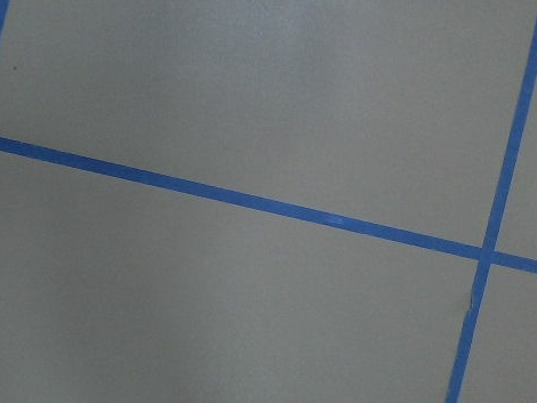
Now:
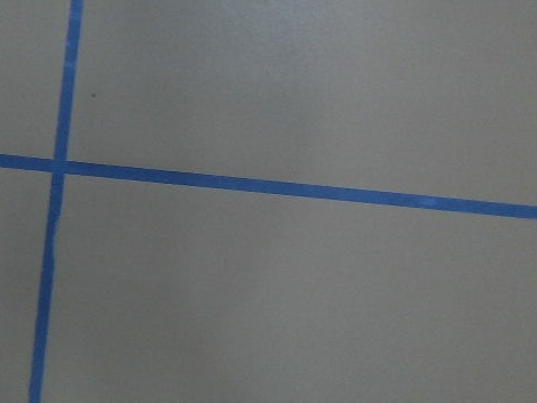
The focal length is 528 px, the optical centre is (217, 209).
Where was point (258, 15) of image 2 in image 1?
[196, 10]
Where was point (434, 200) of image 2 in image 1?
[344, 220]
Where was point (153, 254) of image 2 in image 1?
[58, 238]
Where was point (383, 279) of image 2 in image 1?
[284, 291]
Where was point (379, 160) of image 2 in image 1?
[297, 174]
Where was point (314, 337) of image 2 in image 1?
[209, 340]
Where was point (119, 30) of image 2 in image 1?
[50, 4]
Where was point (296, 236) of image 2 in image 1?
[204, 239]
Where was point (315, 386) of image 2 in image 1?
[204, 387]
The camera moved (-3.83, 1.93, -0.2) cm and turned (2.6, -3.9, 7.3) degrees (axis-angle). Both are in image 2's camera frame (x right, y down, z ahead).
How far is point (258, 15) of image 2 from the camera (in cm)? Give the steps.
Match in image 1: (196, 10)
Lens distortion: small
Corrected for the turn = (196, 10) rotated by (-2.6, 3.9, -7.3) degrees = (209, 39)
Shift in x = 209 - 258 = -49 px
Pixels from centre = 209 - 217 = -8 px
Depth = (focal length * move right - pixels from centre * move ahead) / shift = (528 * (-3.83) - (-8) * (-0.2)) / (-49) = (-2022.24 - 1.6) / (-49) = -2023.84 / (-49) = 41.3 cm
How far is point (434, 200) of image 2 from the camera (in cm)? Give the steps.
Match in image 1: (344, 220)
Lens distortion: small
Corrected for the turn = (344, 220) rotated by (-2.6, 3.9, -7.3) degrees = (385, 225)
Shift in x = 385 - 434 = -49 px
Pixels from centre = 385 - 217 = 168 px
Depth = (focal length * move right - pixels from centre * move ahead) / shift = (528 * (-3.83) - 168 * (-0.2)) / (-49) = (-2022.24 - (-33.6)) / (-49) = -1988.64 / (-49) = 40.6 cm
